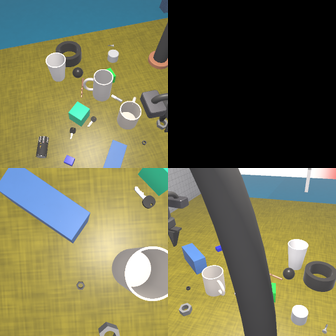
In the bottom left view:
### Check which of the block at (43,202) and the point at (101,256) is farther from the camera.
That's the point at (101,256).

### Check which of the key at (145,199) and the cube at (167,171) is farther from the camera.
That's the key.

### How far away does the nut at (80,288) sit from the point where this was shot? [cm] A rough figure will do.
I'd estimate 27 centimetres.

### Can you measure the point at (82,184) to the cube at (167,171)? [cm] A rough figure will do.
roughly 13 centimetres

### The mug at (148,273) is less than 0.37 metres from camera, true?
yes

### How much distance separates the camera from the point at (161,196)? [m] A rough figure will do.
About 0.28 metres.

